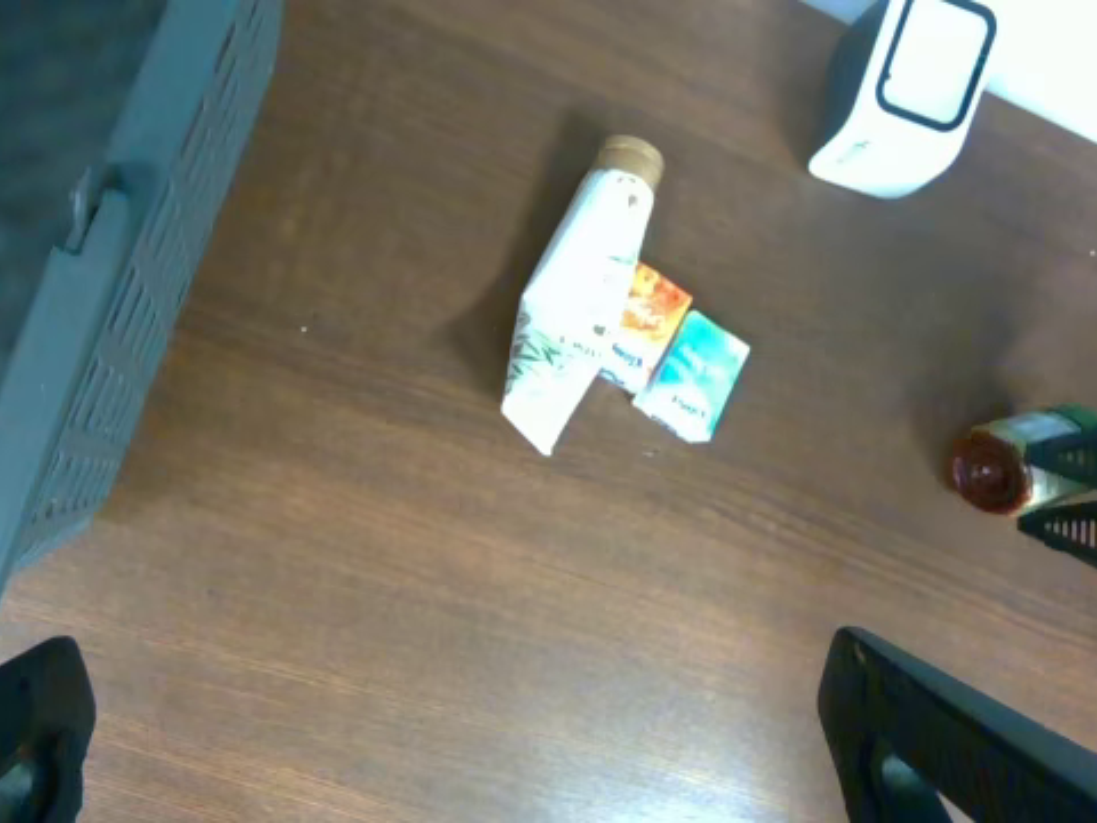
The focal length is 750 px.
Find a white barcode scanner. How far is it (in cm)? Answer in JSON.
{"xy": [908, 67], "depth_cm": 51.1}
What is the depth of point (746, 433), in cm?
52.7
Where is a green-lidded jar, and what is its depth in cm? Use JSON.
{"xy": [1004, 488], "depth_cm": 51.8}
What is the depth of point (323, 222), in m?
0.483
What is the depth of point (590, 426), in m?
0.503
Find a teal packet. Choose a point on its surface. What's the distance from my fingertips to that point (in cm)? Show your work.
Where the fingertips would meet: pixel (455, 676), depth ~ 9.5 cm
Teal packet: pixel (684, 396), depth ~ 48.8 cm
Ahead = object depth - fingertip depth = 48.8 - 9.5 = 39.3 cm
Right of the fingertips ~ 14.7 cm
Down from the fingertips ~ -4.5 cm
Total distance = sqrt(ahead**2 + right**2 + down**2) = sqrt(39.3**2 + 14.7**2 + (-4.5)**2) = 42.2 cm
